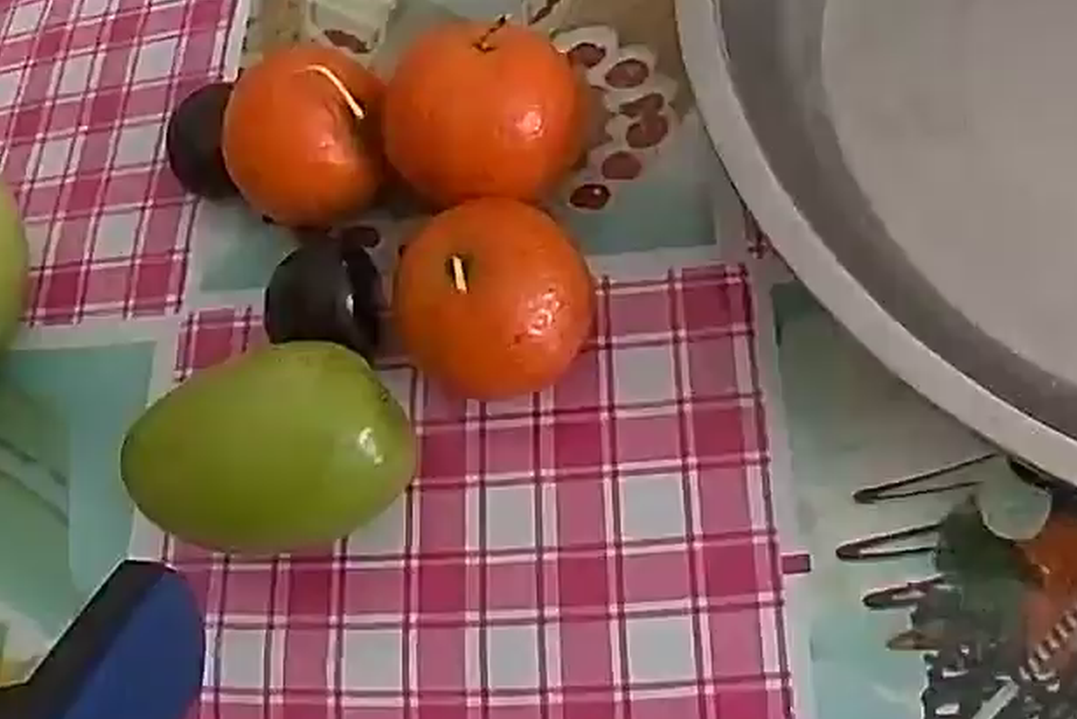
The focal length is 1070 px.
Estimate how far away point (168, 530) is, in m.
0.175
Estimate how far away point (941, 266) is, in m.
0.203
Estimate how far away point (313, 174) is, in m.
0.200
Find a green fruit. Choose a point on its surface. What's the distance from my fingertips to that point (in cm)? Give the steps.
Where the fingertips would meet: at (657, 559), depth: about 12.9 cm
Green fruit: at (280, 448), depth: about 16.7 cm
Ahead = object depth - fingertip depth = 16.7 - 12.9 = 3.8 cm
Right of the fingertips: about -6.2 cm
Down from the fingertips: about -0.6 cm
Straight-line distance = sqrt(ahead^2 + right^2 + down^2) = sqrt(3.8^2 + (-6.2)^2 + (-0.6)^2) = 7.3 cm
